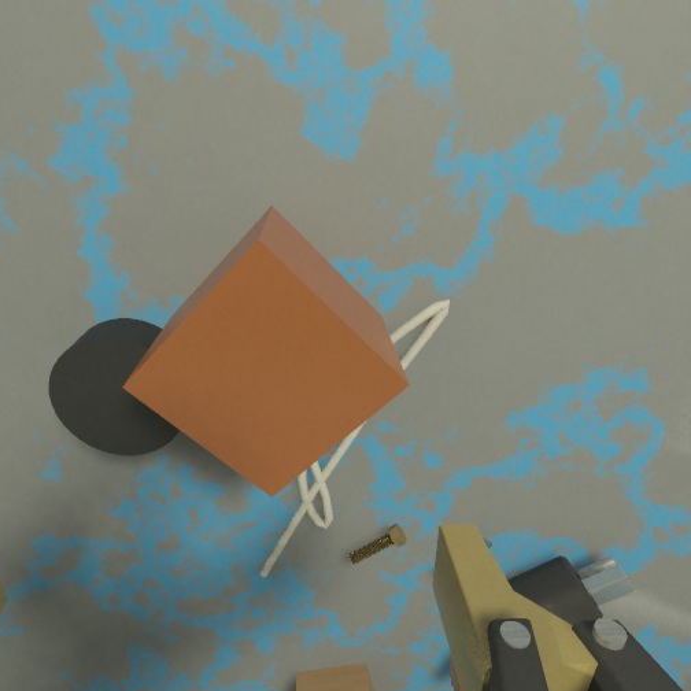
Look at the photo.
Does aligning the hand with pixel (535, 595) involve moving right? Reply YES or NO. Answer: YES.
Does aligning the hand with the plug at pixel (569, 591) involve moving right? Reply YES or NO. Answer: YES.
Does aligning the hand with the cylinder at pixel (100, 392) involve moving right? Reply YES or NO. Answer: NO.
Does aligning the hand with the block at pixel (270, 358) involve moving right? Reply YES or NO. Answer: YES.
